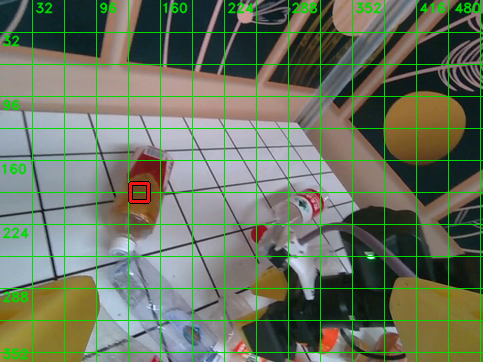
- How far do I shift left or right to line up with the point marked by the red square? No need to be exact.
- Left 14 centimetres.
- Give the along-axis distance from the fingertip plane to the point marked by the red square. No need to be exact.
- 30 centimetres.
